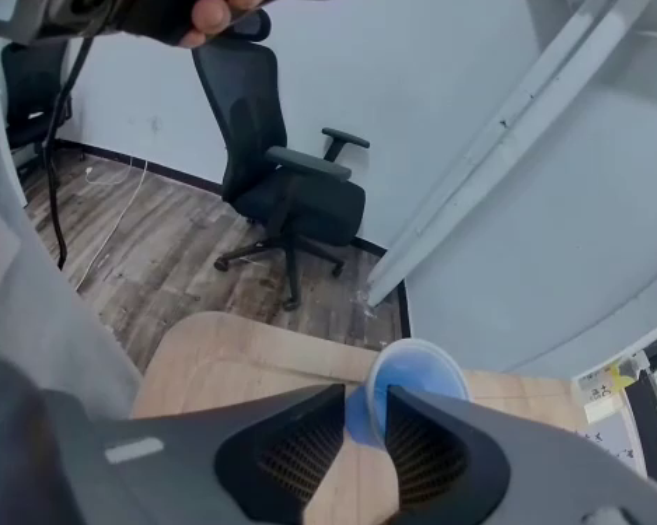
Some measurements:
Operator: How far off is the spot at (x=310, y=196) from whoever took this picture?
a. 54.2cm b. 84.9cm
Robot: b
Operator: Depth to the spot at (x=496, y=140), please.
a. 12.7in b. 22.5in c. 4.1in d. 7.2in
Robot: b
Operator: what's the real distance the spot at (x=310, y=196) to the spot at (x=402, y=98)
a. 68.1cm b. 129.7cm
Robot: a
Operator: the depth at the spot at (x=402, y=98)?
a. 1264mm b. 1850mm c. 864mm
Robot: c
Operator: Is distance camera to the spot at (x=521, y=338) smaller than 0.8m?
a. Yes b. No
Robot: a
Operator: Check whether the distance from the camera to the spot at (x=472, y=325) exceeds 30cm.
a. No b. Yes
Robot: b
